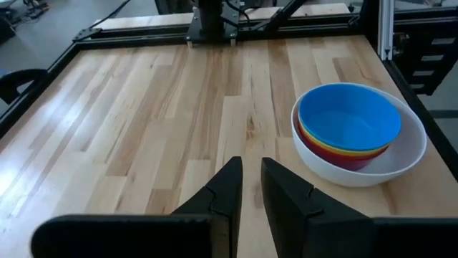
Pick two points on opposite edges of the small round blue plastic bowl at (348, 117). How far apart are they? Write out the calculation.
True size ≈ 12.0 cm
Edges: (303, 98), (396, 137)
Apparent size = √((396 - 303)² + (137 - 98)²) = 101 px
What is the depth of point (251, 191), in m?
0.314
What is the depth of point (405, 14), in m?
0.560
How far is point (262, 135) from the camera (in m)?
0.378
